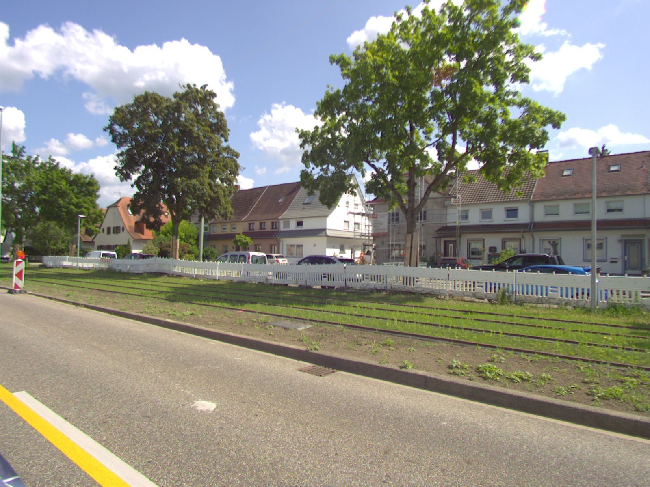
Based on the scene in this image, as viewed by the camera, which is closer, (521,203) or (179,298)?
(179,298)

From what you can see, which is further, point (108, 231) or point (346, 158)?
point (108, 231)

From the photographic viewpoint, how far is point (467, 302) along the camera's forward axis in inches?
542

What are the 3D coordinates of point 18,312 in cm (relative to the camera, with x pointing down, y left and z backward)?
(166, 757, -957)

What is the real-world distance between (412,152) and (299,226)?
32.4 meters

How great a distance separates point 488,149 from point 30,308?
16292 millimetres

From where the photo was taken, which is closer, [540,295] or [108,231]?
[540,295]

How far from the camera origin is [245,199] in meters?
53.2

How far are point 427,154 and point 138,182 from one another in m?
19.9

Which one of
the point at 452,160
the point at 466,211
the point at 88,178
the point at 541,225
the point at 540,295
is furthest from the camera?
the point at 88,178

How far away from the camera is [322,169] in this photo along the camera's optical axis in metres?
19.6

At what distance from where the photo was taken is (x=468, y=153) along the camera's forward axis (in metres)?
16.4

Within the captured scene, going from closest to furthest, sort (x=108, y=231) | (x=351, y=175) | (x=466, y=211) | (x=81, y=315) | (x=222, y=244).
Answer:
(x=81, y=315), (x=351, y=175), (x=466, y=211), (x=222, y=244), (x=108, y=231)

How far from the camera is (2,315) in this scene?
9007mm

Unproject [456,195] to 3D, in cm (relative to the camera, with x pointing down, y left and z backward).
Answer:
(-391, -1088, -3459)

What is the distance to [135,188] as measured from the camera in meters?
28.1

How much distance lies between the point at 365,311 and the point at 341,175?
7.77 m

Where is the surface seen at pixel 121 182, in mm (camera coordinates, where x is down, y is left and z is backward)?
(-4243, 14429, -27918)

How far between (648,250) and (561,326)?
2205cm

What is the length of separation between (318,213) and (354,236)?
6.63 metres

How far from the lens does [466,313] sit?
1161 centimetres

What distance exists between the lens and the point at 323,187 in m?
18.1

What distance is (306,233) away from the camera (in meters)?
42.1
